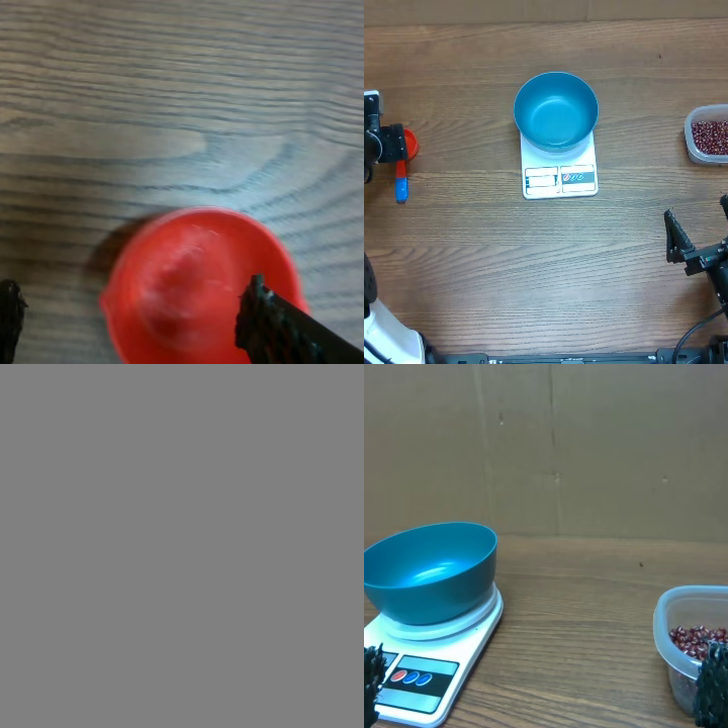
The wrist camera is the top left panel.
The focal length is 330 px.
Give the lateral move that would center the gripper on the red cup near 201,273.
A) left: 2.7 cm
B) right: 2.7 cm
B

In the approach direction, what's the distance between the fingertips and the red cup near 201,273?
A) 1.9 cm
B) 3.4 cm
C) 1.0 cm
B

